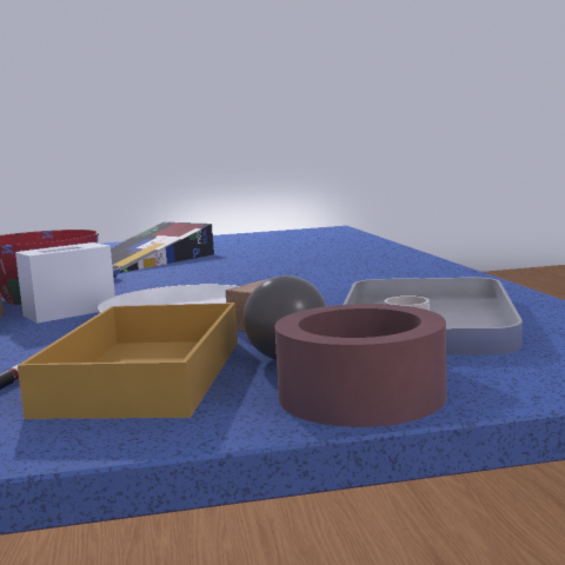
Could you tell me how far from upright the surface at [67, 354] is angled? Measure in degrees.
0 deg.
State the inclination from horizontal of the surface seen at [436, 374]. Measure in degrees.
90 deg.
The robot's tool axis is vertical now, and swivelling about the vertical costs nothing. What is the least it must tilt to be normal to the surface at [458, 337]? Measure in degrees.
90 deg.
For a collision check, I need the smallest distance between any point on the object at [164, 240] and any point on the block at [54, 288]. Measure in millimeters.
197 mm.
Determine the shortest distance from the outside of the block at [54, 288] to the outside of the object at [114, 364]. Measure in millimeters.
143 mm.
